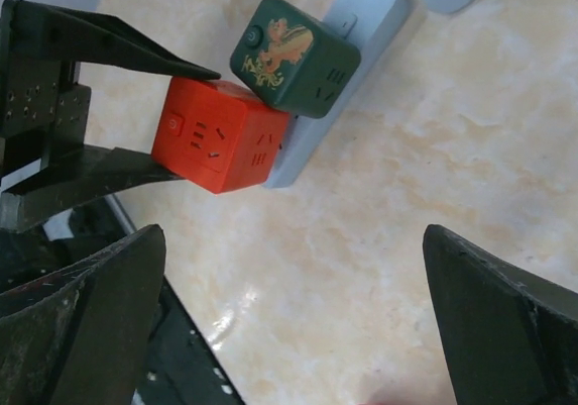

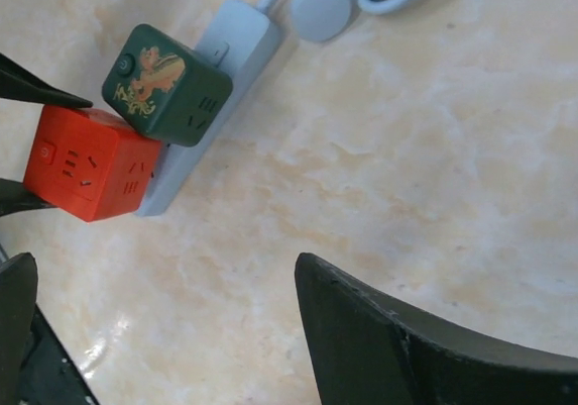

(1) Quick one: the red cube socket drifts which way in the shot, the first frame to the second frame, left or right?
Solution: left
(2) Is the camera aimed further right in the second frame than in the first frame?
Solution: yes
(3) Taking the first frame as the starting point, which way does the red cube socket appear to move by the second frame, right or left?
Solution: left
